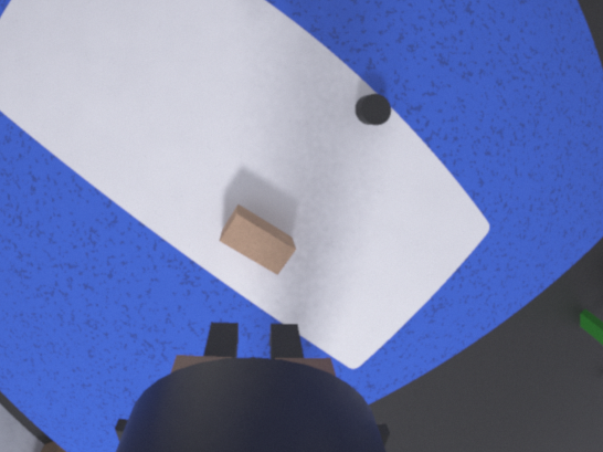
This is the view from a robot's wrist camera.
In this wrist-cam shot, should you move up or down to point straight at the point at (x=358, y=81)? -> up
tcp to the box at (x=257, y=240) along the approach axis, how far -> 15.8 centimetres
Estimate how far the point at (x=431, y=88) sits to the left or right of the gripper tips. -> right: 18.4 centimetres
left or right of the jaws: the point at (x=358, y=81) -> right
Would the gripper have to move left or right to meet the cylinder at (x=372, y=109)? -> right
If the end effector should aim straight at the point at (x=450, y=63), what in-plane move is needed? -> right: 20.8 centimetres, up: 18.8 centimetres
